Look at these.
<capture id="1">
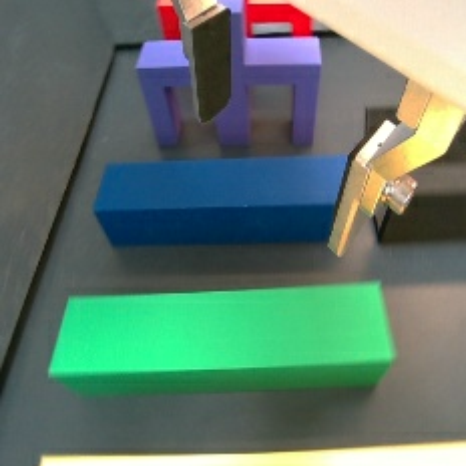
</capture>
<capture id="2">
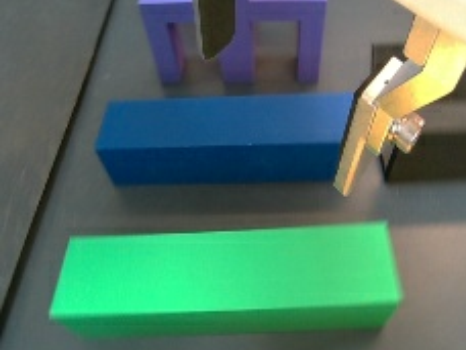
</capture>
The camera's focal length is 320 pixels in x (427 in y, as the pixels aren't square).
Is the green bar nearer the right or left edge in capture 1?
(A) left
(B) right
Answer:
B
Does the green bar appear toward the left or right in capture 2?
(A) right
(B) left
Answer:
A
